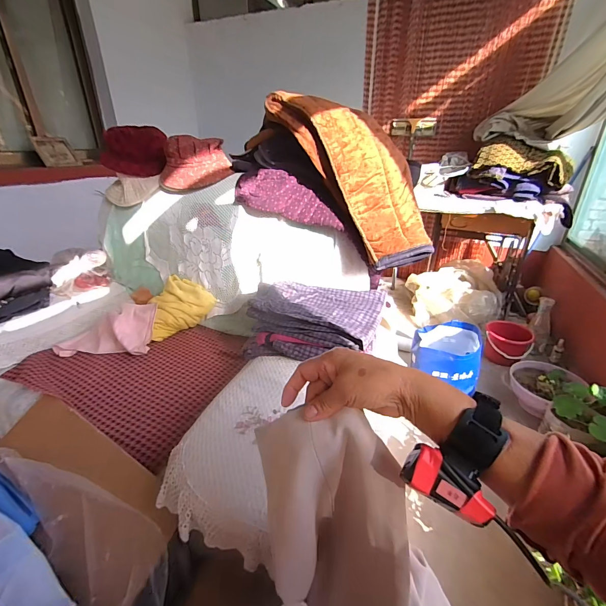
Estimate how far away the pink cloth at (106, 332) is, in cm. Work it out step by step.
Endpoints: (51, 349), (148, 346)
Real size ~ 29.3 cm
Apparent size = sqrt((148 - 51)**2 + (349 - 346)**2) = 97 px
Focal length ~ 320 px
Distance = focal length * real size / apparent size = 320 * 29.3 / 97 = 96.7 cm
